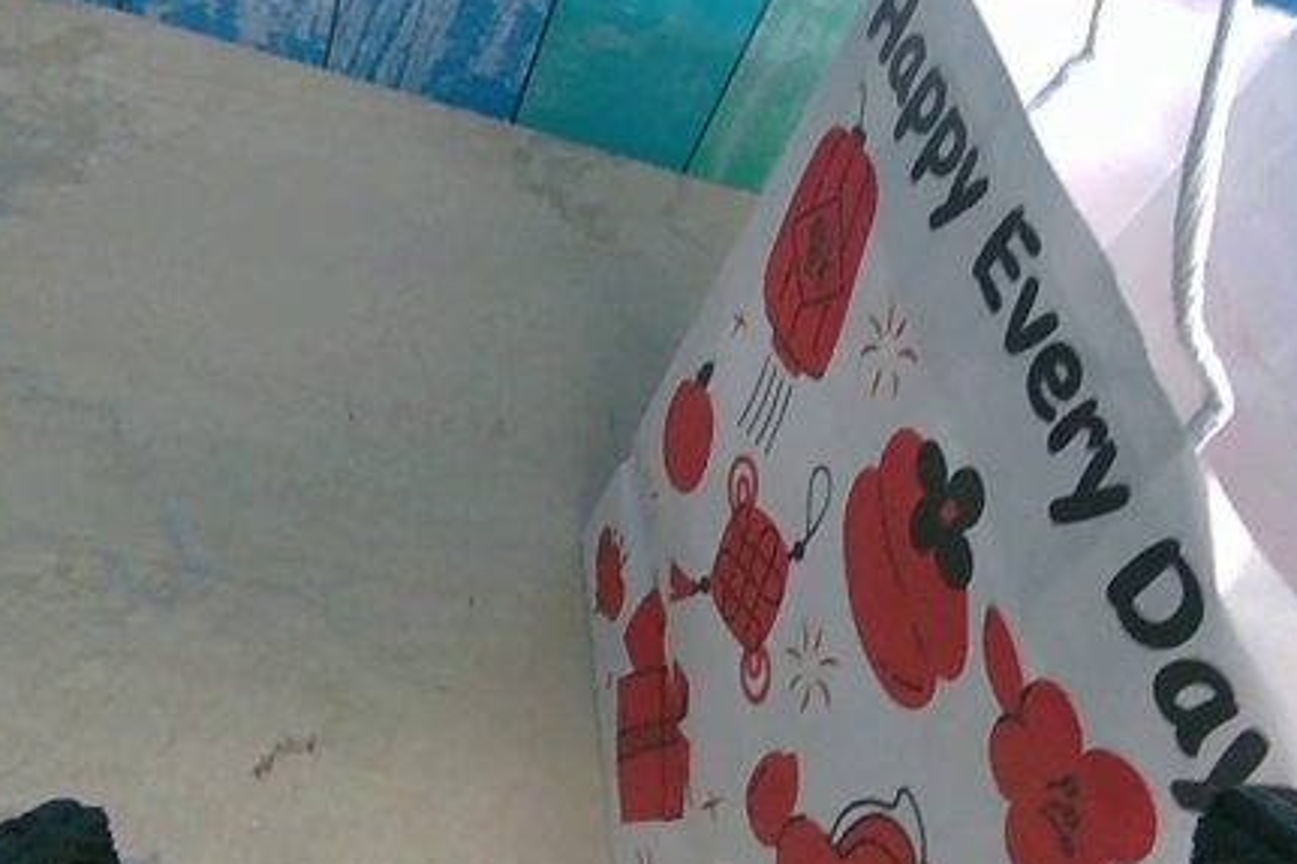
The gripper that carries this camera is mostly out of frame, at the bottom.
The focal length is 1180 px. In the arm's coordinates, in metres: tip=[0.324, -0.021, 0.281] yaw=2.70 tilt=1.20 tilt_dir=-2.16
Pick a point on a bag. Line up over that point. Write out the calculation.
Bag: pixel (970, 612)
Going straight down, the gripper lands: below the picture
Error right in the picture ≈ 0.090 m
Error up in the picture ≈ 0.083 m
Picture right, in the arm's axes = (cos(yaw), sin(yaw)) = (cos(2.70), sin(2.70)) = (-0.904, 0.427)
Picture up, in the arm's axes = (-sin(yaw), cos(yaw)) = (-0.427, -0.904)
Move = error right · picture right + error up · picture up = 0.090 · (-0.904, 0.427) + 0.083 · (-0.427, -0.904) = (-0.117, -0.037) m
Goal = tip + move = (0.324, -0.021) + (-0.117, -0.037) = (0.207, -0.058) m
Distance to move = √((-0.117)² + (-0.037)²) = 0.123 m
Already lined up (within 0.02 m)? 0.123 ≥ 0.02, so no
